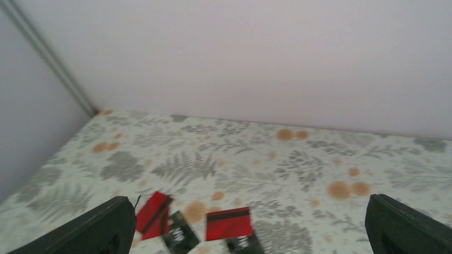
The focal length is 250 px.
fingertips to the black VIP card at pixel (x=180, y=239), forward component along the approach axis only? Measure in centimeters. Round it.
24 cm

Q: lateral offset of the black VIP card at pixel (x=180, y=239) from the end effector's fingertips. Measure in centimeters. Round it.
Left 13 cm

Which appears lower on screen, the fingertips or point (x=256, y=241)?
Point (x=256, y=241)

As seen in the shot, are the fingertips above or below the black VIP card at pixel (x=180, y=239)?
Above

